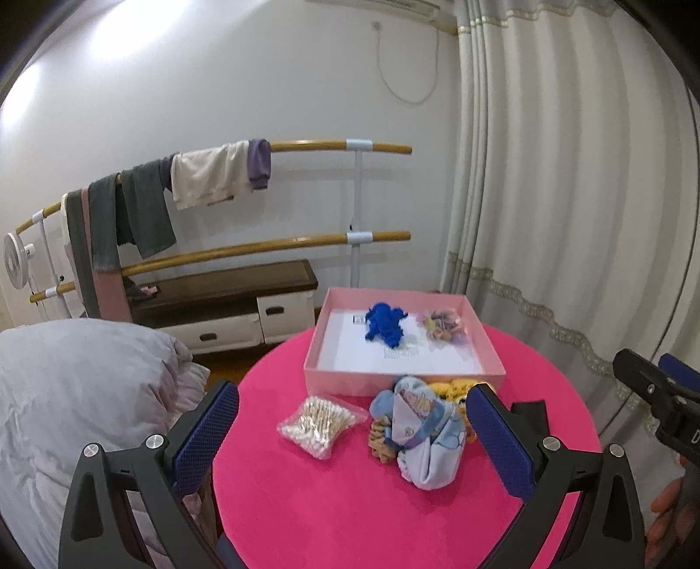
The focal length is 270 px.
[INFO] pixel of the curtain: x=569, y=197
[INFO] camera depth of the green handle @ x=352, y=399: Not in frame
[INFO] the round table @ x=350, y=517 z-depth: 25.3 centimeters
